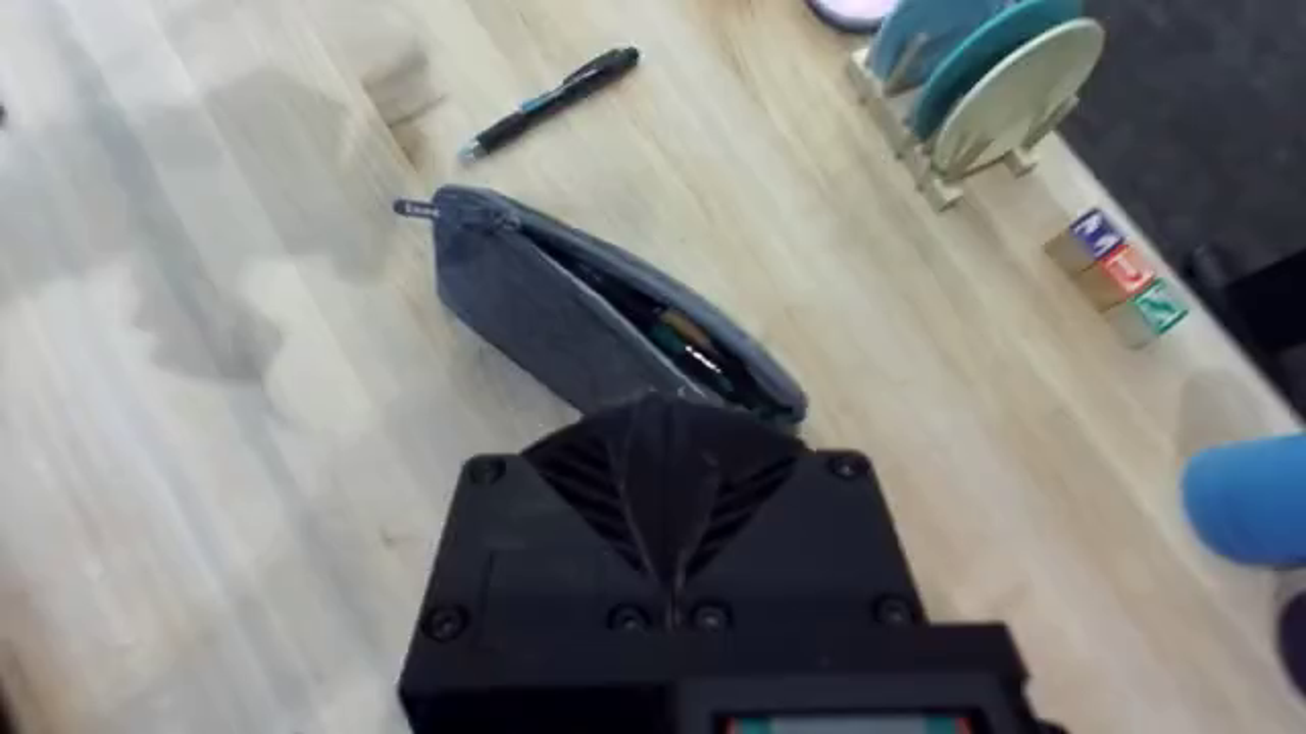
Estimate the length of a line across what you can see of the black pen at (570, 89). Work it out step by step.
Actual size ≈ 13.9 cm
Opposite edges: (460, 154), (636, 51)
Size in pixels = √((636 - 460)² + (154 - 51)²) = 204 px
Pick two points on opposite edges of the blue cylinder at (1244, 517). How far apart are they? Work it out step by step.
Actual size ≈ 7.0 cm
Opposite edges: (1244, 443), (1244, 561)
Size in pixels = 561 - 443 = 118 px
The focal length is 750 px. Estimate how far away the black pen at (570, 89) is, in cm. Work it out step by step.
Distance from the camera = focal length × actual size / size in pixels = 750 × 13.9 / 204 = 51.1 cm
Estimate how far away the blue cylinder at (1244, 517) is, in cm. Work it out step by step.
Distance from the camera = focal length × actual size / size in pixels = 750 × 7.0 / 118 = 44.5 cm
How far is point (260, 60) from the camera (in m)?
0.488
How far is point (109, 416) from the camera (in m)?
0.420
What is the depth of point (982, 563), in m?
0.445
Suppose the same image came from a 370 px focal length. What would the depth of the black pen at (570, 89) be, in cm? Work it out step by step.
Distance from the camera = focal length × actual size / size in pixels = 370 × 13.9 / 204 = 25.2 cm
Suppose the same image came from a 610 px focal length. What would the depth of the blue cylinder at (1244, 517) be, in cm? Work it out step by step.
Distance from the camera = focal length × actual size / size in pixels = 610 × 7.0 / 118 = 36.2 cm
